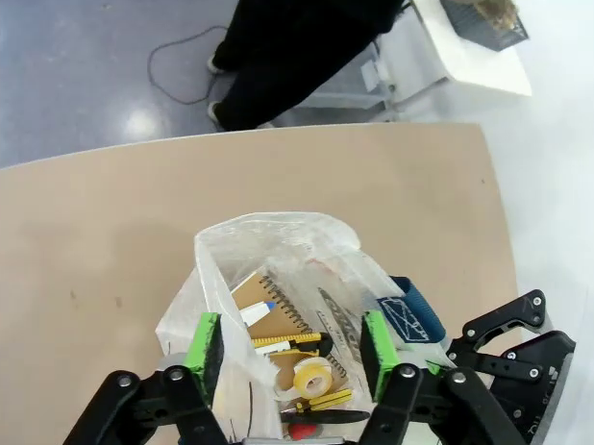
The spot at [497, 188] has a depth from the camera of seventy-four centimetres.
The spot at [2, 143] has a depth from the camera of one hundred centimetres.
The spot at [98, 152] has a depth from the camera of thirty-eight centimetres.
